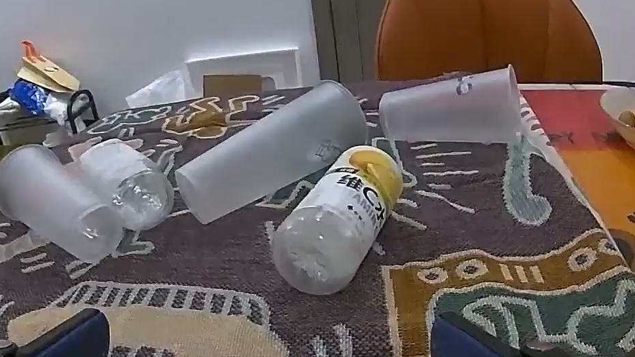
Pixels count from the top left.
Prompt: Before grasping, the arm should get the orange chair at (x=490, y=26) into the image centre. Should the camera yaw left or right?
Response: right

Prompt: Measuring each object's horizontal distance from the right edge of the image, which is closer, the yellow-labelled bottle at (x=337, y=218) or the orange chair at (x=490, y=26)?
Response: the orange chair

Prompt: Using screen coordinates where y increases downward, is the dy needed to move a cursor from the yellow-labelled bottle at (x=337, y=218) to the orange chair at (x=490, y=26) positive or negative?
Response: negative

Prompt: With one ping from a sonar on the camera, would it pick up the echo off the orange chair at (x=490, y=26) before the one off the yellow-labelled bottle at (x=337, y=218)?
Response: no

